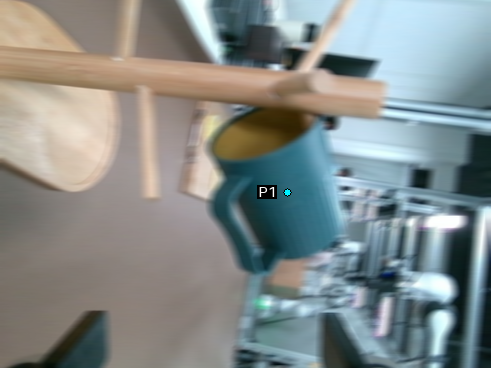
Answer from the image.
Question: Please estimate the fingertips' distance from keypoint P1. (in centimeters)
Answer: 9.9 cm

